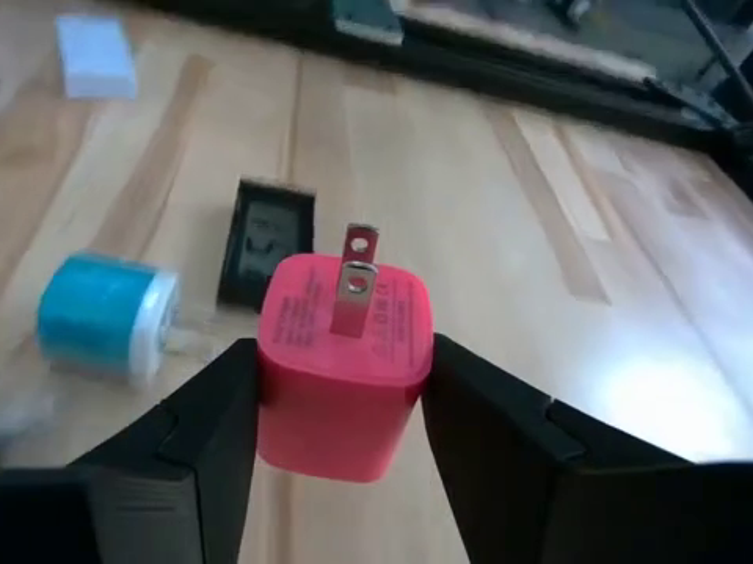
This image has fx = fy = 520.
Q: how far left or right do the fingers have to go to be in line with the pale blue flat block @ [96, 58]
[centimetres]
A: Left: 11.7 centimetres
Q: Distance from the end of the fingers to the pink plug-in charger block @ [342, 364], please. [centimetres]
A: 1.8 centimetres
Q: How deep is the pale blue flat block @ [96, 58] relative to the fingertips, in the gripper's pointing direction? [centimetres]
A: 18.8 centimetres
Q: Homework: in the wrist camera image, how far above or below the gripper axis is the pale blue flat block @ [96, 58]? [centimetres]
A: Up: 6.9 centimetres
